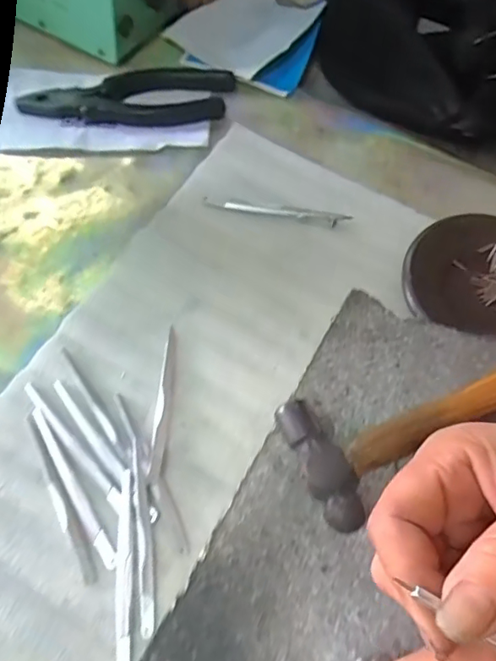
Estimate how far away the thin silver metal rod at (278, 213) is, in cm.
39.2
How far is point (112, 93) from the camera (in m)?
0.41
